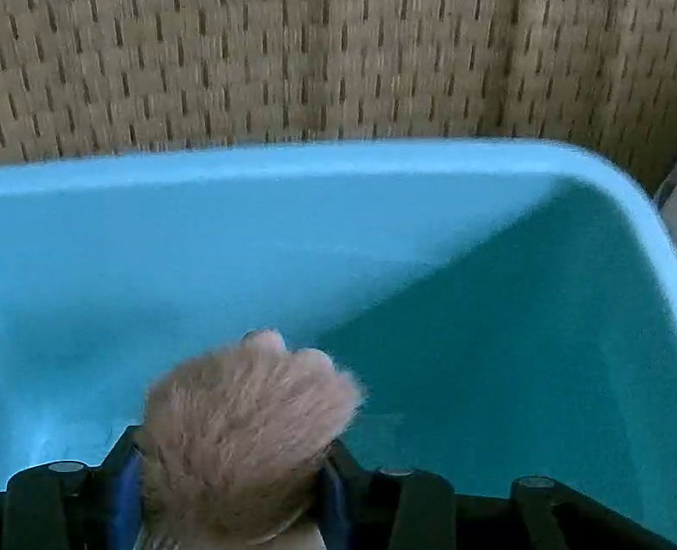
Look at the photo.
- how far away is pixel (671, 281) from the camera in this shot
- 6.6 inches.
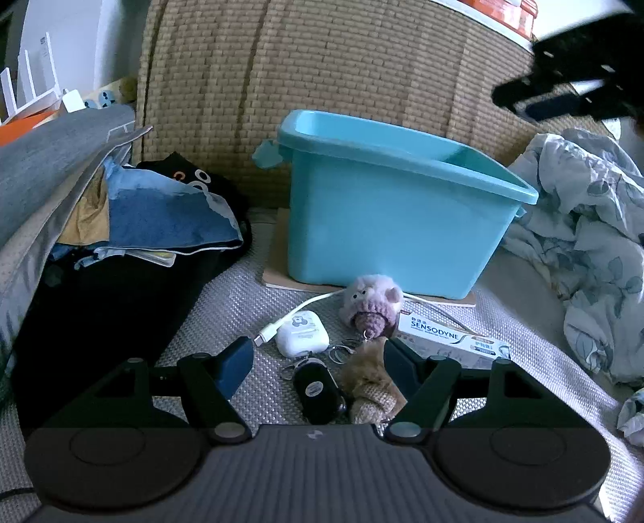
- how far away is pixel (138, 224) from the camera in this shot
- 9.9 inches.
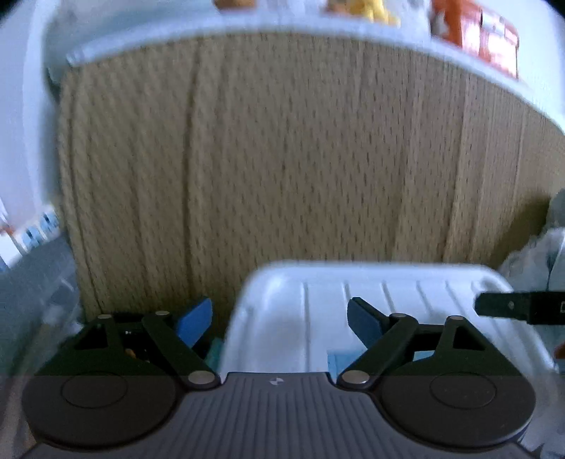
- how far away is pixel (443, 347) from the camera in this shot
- 2.6 inches.
